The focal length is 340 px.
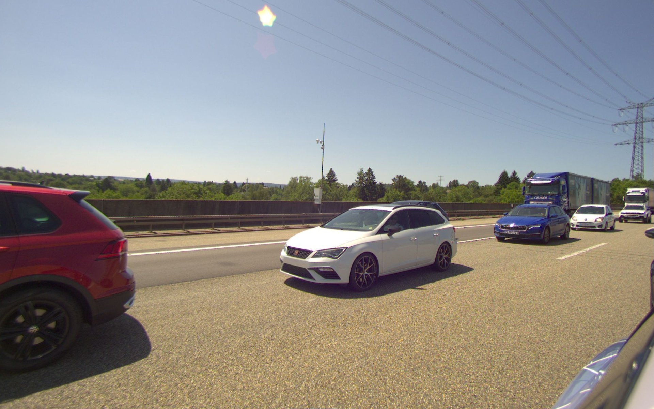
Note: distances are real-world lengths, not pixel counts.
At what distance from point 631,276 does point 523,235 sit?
5.89 meters

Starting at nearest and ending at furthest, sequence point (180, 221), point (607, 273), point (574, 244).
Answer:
point (607, 273) < point (574, 244) < point (180, 221)

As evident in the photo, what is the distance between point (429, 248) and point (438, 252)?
0.39m

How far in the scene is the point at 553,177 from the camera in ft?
85.0

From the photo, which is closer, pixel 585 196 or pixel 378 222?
pixel 378 222

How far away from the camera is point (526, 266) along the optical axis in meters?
7.97

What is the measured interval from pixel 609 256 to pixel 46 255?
1244 cm

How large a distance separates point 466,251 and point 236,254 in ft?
22.3

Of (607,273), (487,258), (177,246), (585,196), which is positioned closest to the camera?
(607,273)

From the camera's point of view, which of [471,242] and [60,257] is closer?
[60,257]

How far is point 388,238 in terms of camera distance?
20.1ft

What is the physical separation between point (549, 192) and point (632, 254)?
18.0 meters

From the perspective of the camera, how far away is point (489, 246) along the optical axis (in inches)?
446

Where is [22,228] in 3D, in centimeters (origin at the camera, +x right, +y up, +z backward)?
(-266, -24, -300)

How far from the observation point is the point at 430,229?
7106mm

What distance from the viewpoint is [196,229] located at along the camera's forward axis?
1523 cm

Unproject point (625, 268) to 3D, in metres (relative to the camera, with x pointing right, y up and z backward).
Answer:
(7.00, -1.50, -7.80)

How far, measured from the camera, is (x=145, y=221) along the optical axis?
13.6 meters

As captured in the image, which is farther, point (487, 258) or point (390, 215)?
point (487, 258)

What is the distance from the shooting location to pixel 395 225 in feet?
22.5

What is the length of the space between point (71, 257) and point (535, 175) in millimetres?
32648

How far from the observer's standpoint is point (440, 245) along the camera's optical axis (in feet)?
23.7

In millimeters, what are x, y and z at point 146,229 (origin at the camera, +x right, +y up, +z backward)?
(-7683, -1195, -14718)
